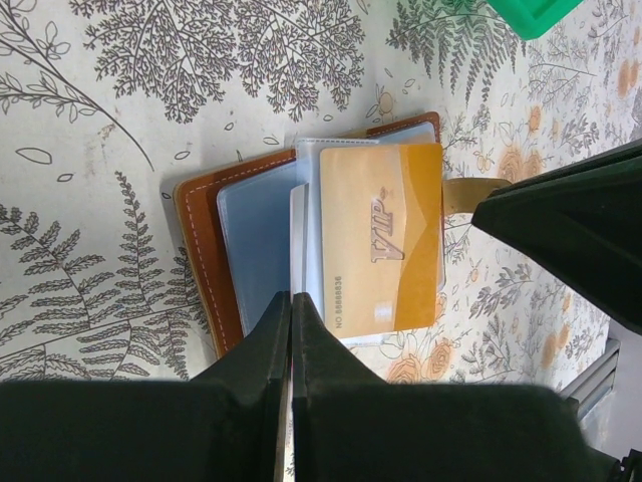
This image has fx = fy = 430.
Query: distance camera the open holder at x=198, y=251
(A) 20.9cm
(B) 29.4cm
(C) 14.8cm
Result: (C)
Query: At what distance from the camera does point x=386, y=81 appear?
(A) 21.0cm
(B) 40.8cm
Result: (A)
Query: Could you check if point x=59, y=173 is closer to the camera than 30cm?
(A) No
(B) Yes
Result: (B)
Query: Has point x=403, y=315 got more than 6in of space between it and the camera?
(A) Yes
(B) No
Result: (A)
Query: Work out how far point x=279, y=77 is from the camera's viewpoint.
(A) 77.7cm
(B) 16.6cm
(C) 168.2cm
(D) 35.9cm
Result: (B)
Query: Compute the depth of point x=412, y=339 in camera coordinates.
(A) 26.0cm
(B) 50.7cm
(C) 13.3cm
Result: (A)
